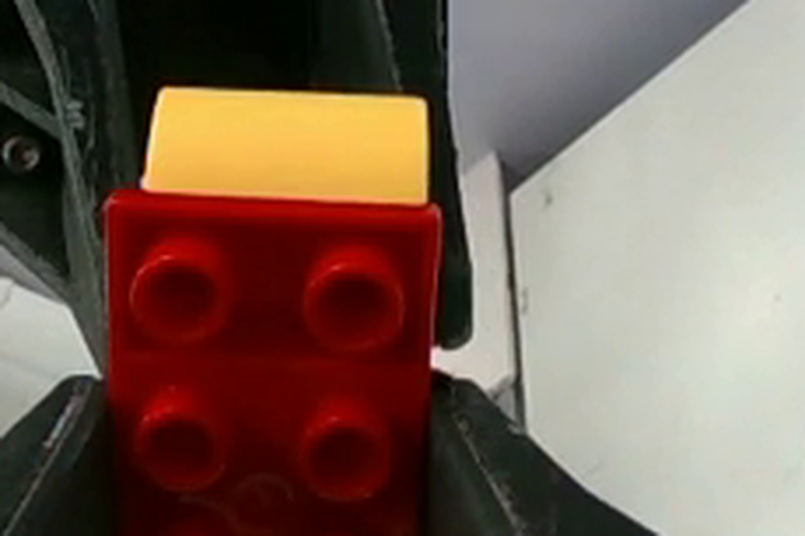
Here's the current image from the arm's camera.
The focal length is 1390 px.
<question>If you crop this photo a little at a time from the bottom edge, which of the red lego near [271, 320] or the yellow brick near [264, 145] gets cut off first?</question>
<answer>The red lego.</answer>
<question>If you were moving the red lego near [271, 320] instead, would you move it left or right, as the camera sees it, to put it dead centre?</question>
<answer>Right.</answer>
